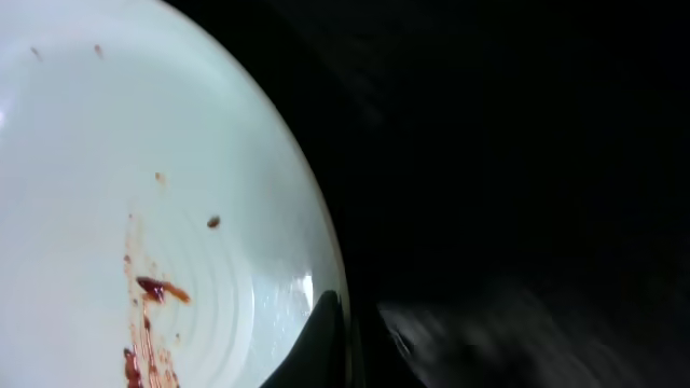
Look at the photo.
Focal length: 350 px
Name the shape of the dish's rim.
Curved, apparently round
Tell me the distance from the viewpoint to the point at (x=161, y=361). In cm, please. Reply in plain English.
Looking through the camera, the point at (x=161, y=361) is about 12.0 cm away.
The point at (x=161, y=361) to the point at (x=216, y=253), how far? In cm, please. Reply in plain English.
A string stretched from the point at (x=161, y=361) to the point at (x=216, y=253) would measure 4.8 cm.
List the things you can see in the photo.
White dish, reddish-brown residue, dark gripper tips
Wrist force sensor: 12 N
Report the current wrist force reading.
The wrist force sensor reads 12 N.
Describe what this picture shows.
A white dish with reddish-brown smears and specks is at the left, with dark gripper tips at its rim and a mostly black background.
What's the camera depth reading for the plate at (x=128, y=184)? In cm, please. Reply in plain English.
Relative to the camera, the plate at (x=128, y=184) sits at a depth of 10.8 cm.
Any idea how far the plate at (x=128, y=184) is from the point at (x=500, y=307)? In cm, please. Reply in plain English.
The plate at (x=128, y=184) and the point at (x=500, y=307) sit about 11.6 cm from each other.
